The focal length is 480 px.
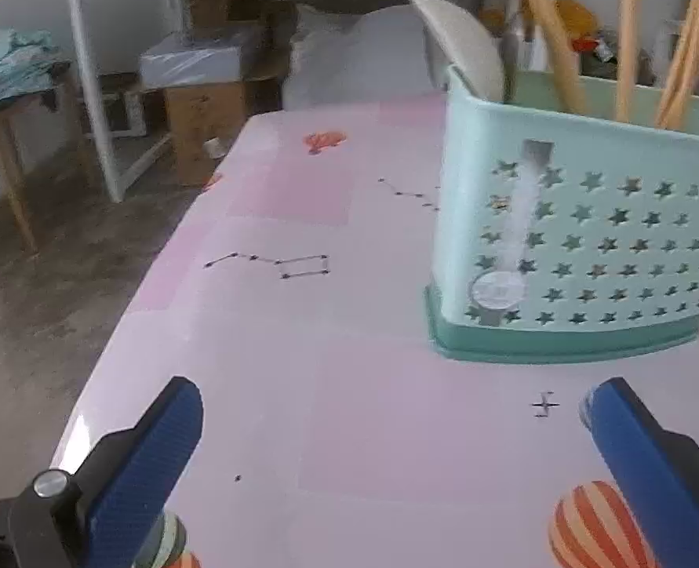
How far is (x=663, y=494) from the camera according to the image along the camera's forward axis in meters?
0.067

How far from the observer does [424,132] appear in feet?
1.622

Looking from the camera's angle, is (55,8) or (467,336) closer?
(467,336)

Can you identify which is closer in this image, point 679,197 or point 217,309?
point 679,197

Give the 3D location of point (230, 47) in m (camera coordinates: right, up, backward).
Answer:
(-0.325, 0.612, -1.132)

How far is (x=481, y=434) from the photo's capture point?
22.7 cm

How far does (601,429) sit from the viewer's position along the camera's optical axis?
0.098 metres

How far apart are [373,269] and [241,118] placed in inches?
42.33

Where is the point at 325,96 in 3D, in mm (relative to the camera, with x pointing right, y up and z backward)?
(-76, 555, -1356)

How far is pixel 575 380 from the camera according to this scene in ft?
0.813

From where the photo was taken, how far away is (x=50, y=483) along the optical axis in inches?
2.69

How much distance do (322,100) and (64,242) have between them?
857 millimetres

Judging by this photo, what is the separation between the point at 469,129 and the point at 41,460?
34.76 inches

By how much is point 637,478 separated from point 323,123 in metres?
0.489

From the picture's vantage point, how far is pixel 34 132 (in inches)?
56.12

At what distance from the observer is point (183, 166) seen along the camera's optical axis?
4.419ft

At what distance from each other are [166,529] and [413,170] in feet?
1.164

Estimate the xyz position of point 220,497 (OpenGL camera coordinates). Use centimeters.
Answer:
(-6.0, -9.7, -19.9)

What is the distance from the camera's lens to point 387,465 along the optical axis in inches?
8.48

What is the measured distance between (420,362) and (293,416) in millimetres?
76

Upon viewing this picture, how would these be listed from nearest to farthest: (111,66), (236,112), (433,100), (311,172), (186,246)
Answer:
(186,246) → (311,172) → (433,100) → (236,112) → (111,66)

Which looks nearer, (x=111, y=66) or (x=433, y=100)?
(x=433, y=100)

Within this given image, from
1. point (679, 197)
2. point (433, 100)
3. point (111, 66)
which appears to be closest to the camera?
point (679, 197)
